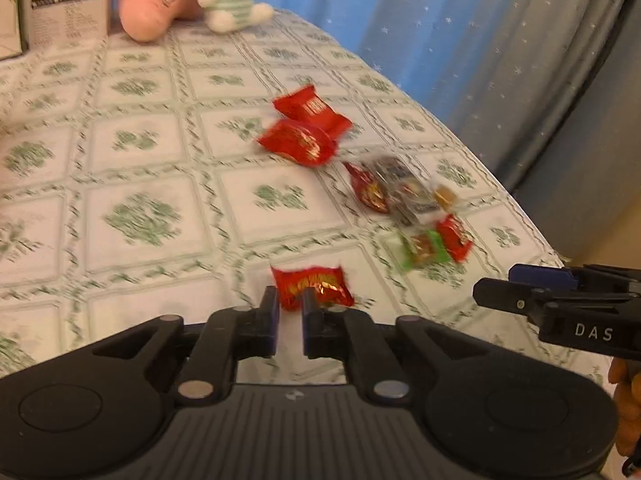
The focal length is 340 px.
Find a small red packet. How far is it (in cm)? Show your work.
Pixel: (301, 143)
Endpoints: (269, 128), (332, 155)
Span in the image = sqrt((332 - 269)**2 + (155 - 128)**2) = 69 px
Actual span ~ 5.5 cm
Distance = focal length * actual span / span in the image = 340 * 5.5 / 69 = 27.1 cm
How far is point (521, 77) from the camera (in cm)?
81.5
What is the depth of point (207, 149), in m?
0.264
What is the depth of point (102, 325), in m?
0.152
